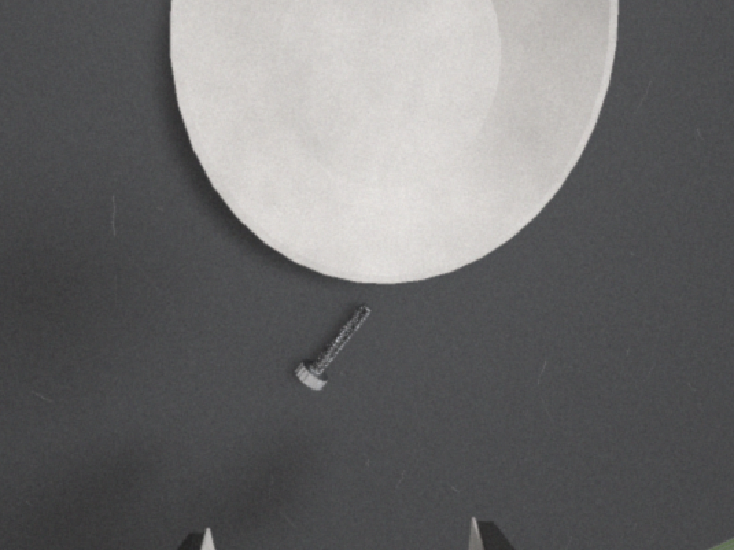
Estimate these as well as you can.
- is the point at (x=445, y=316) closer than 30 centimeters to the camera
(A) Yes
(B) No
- A
